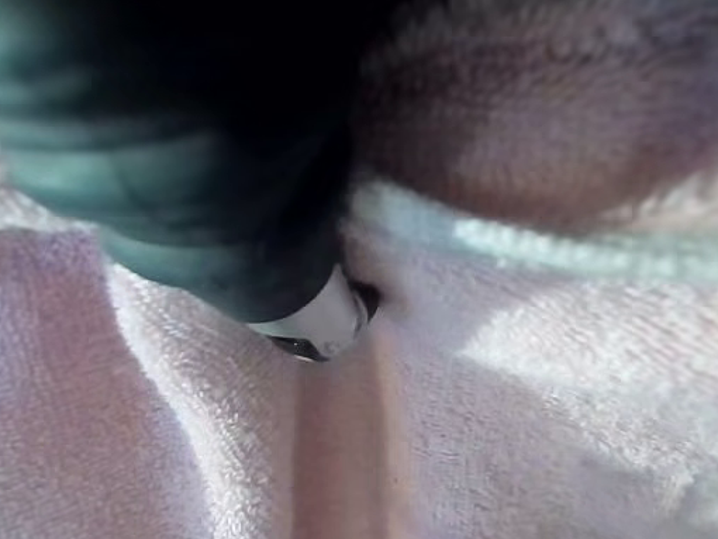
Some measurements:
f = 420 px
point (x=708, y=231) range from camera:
10 cm
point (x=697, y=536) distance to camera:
11 cm
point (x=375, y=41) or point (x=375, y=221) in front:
point (x=375, y=41)
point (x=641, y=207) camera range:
10 cm
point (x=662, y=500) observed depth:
11 cm
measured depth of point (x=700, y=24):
8 cm
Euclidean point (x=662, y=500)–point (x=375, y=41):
14 cm
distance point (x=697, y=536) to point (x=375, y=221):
13 cm
